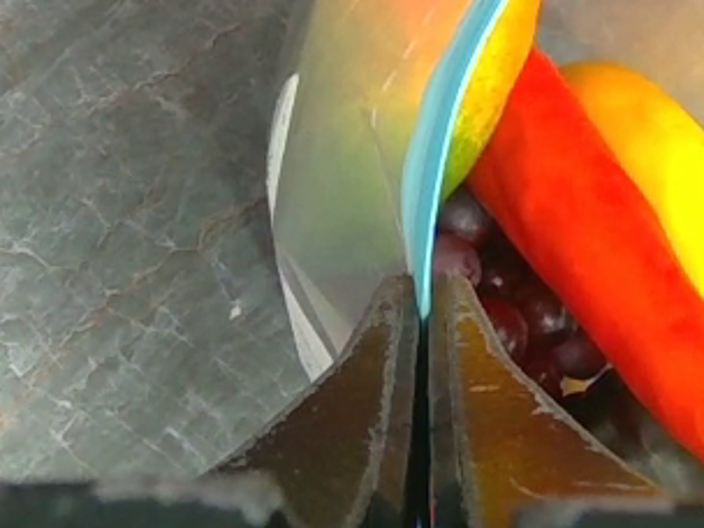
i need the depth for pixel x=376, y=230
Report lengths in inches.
5.9 in.

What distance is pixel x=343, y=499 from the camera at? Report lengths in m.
0.073 m.

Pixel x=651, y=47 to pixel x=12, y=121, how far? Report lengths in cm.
21.4 cm.

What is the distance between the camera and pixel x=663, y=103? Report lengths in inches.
9.6 in.

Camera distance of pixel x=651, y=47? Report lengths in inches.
9.4 in.

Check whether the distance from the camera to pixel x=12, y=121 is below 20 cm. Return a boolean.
False

